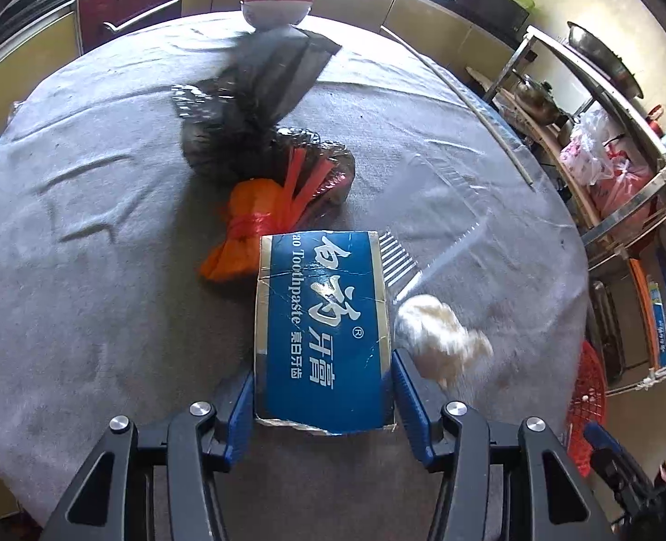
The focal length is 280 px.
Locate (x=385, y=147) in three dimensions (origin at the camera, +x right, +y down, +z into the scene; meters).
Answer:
(0.051, -0.118, 0.249)

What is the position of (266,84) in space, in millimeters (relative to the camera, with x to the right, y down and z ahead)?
(-38, -110, 137)

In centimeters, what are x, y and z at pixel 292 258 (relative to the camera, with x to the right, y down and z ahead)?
(-1.7, -0.5, 11.5)

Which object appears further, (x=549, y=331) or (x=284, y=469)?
(x=549, y=331)

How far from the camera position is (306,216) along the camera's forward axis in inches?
7.05

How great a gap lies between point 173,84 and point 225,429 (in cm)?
32.8

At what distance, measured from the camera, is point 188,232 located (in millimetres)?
158

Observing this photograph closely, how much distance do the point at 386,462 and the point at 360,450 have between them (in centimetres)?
1.9

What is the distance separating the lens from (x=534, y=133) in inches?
24.02

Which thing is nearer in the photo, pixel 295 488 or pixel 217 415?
pixel 217 415

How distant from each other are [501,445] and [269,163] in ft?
0.581

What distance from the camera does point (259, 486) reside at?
0.109 m

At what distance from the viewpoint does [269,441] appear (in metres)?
0.122

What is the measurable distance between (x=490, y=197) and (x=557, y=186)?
898 mm

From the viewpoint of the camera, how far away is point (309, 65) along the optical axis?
0.129 m

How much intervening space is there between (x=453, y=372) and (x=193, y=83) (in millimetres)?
345

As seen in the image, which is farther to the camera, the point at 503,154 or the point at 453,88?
the point at 453,88

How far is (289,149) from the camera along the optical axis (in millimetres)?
157

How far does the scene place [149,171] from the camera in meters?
0.169

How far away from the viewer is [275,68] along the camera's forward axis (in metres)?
0.132

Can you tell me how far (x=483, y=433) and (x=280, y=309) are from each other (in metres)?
0.083

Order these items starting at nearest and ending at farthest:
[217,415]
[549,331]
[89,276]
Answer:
[217,415] → [89,276] → [549,331]

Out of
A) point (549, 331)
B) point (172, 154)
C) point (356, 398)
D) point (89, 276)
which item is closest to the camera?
point (356, 398)
